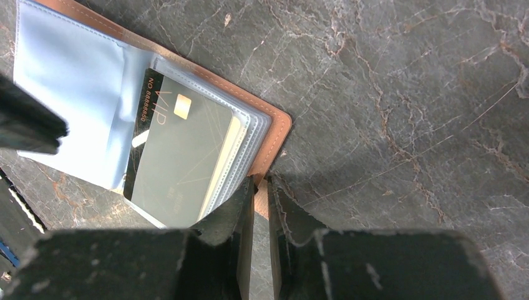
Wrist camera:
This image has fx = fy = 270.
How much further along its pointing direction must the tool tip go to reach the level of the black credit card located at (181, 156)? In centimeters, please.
0.7
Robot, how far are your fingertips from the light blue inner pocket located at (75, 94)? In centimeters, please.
11.4
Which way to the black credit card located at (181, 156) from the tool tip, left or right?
left
